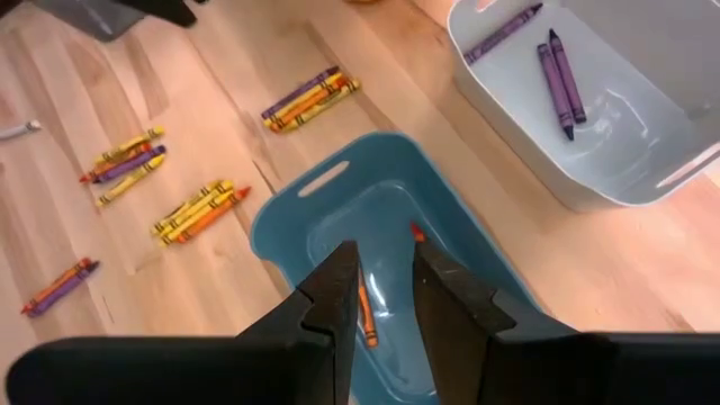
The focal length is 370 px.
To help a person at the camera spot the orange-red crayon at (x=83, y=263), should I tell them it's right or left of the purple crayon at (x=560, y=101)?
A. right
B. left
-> B.
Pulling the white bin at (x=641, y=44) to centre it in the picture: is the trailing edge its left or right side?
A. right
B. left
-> A.
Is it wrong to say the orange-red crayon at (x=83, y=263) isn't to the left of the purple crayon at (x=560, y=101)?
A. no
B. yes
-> B.
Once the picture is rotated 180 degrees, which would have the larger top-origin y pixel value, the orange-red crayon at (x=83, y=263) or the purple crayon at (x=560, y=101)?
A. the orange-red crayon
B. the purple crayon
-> B.
